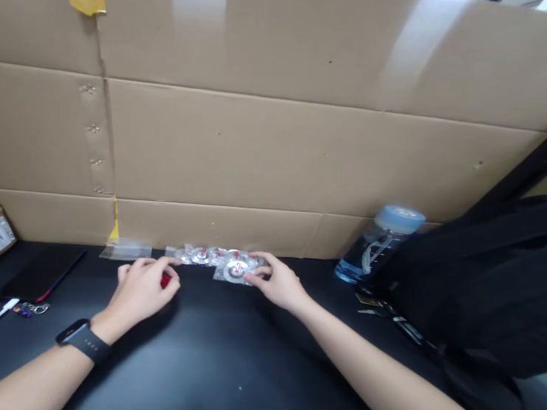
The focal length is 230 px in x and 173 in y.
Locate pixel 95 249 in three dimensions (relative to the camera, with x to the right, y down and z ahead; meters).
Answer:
(-0.397, 0.134, 0.437)

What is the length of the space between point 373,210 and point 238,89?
450 mm

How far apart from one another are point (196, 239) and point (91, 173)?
0.975 ft

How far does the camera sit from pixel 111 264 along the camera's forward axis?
0.42 m

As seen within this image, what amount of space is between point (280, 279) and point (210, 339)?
0.17 m

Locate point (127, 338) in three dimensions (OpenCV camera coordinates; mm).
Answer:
(-216, 269, 298)

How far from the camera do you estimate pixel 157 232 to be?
1.614ft

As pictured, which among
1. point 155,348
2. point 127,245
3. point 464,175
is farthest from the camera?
point 464,175

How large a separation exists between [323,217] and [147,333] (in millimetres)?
465

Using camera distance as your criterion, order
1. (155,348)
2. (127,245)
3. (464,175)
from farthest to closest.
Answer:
(464,175), (127,245), (155,348)

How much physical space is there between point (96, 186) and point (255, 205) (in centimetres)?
33.5

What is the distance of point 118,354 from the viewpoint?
27.9 cm

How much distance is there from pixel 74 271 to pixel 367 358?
19.84 inches

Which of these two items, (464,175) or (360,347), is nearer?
(360,347)

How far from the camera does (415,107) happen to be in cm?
47.7

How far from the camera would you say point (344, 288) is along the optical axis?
1.971 ft

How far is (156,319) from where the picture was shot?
0.35 meters

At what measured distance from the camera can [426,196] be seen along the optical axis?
24.46 inches

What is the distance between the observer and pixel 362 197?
0.58 metres

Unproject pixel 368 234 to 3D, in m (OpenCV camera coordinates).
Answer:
(0.193, 0.085, 0.568)

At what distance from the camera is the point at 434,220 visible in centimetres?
68.7

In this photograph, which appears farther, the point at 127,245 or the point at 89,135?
the point at 127,245

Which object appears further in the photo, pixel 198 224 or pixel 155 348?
pixel 198 224
